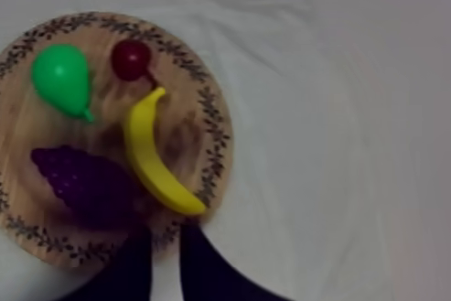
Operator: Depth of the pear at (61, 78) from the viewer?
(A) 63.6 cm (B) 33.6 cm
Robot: B
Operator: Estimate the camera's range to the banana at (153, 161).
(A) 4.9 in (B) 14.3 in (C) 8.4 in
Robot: B
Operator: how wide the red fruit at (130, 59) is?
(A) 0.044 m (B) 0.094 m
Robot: A
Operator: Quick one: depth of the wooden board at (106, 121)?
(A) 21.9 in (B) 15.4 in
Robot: B
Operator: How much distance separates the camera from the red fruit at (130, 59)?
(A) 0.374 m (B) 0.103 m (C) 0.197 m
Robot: A
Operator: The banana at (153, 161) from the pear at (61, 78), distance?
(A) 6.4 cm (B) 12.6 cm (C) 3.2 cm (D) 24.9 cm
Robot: B
